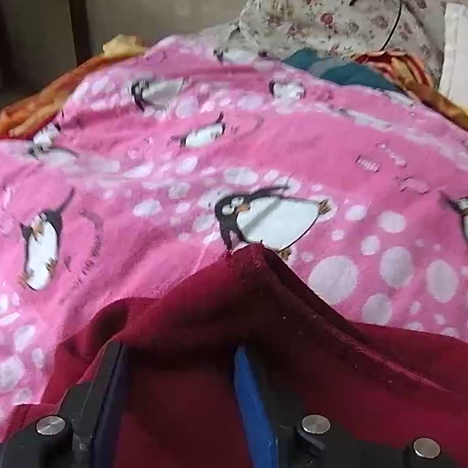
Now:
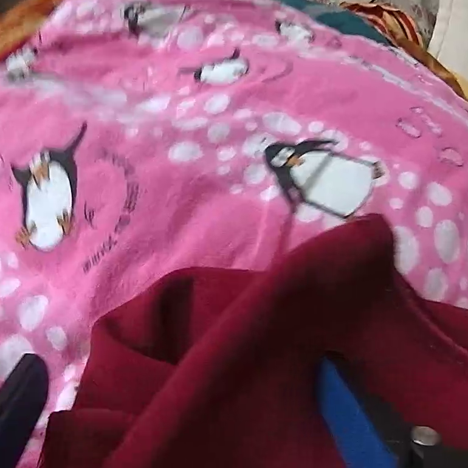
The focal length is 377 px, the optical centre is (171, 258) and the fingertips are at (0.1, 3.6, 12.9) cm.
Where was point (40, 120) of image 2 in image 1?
[41, 187]
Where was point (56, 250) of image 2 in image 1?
[45, 289]
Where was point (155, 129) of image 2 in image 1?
[127, 190]
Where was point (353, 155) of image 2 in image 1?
[302, 197]
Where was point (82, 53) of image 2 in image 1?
[96, 127]
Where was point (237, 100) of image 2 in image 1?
[205, 160]
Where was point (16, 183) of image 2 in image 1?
[22, 238]
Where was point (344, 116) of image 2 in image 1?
[303, 162]
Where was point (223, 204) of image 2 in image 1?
[169, 248]
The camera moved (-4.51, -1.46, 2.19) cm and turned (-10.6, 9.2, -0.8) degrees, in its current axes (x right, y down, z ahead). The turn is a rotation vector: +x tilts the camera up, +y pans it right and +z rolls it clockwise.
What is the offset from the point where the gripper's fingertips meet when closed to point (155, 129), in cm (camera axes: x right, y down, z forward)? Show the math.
In image 1: (127, 190)
Lens distortion: small
With the camera's turn undone = (127, 190) rotated by (10.6, -9.2, 0.8) degrees = (61, 110)
Disparity in x = 61 - 155 = -94 px
Pixels from centre = 61 - 171 = -110 px
Depth = (focal length · move right - pixels from centre · move ahead) / disparity = (377 · (-4.51) - (-110) · 2.19) / (-94) = (-1700.27 - (-240.9)) / (-94) = -1459.37 / (-94) = 15.5 cm
Right of the camera ≈ -0.7 cm
Down from the camera ≈ -5.6 cm
Offset = (right, down, depth) - fingertips = (-0.7, -5.6, 15.5) - (0.1, 3.6, 12.9) = (-0.8, -9.2, 2.6) cm
Between the fingers? no
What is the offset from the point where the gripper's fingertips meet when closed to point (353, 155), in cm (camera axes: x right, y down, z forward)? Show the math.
In image 1: (302, 197)
Lens distortion: too large to triangulate
Estimated depth ≈ 14.8 cm
Right of the camera ≈ 8.0 cm
Down from the camera ≈ -4.5 cm
Offset = (right, down, depth) - fingertips = (8.0, -4.5, 14.8) - (0.1, 3.6, 12.9) = (7.9, -8.1, 1.9) cm
Between the fingers? no
